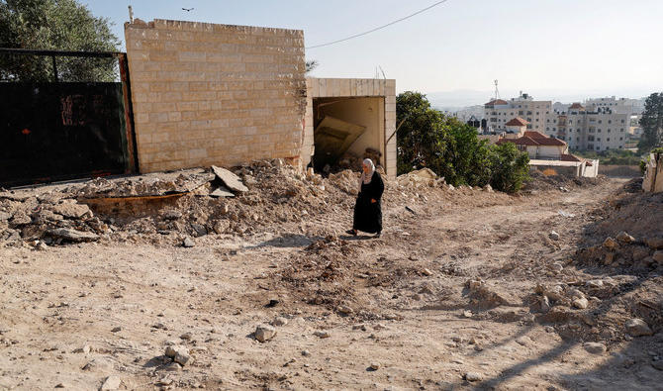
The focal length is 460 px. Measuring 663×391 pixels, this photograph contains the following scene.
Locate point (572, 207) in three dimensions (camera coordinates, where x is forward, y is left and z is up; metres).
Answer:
(10.64, -5.58, -0.28)

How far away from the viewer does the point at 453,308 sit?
4.42 meters

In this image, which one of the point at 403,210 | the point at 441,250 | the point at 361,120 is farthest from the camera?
the point at 361,120

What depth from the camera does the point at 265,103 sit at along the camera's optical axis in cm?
938

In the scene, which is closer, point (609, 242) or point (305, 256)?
point (609, 242)

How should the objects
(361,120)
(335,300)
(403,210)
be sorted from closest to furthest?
1. (335,300)
2. (403,210)
3. (361,120)

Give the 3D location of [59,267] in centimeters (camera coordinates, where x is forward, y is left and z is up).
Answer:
(502, 297, -79)

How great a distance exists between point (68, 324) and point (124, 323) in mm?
404

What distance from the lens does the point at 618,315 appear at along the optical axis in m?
3.70

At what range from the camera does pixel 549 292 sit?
4.18m

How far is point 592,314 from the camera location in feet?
12.4

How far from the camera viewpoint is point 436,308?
14.7 ft

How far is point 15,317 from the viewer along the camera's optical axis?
3.68 meters

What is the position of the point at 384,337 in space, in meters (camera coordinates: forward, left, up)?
(3.71, -0.43, -1.14)

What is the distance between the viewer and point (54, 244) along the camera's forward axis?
226 inches

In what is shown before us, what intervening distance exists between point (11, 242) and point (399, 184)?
26.4ft

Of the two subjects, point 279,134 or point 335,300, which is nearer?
point 335,300

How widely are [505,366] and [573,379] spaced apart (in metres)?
0.42

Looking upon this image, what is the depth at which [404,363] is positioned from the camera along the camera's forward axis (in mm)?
3250

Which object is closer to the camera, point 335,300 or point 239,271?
point 335,300

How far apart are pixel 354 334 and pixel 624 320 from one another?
7.04ft

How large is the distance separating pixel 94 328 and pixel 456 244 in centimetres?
513

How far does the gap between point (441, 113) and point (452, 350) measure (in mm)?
12849
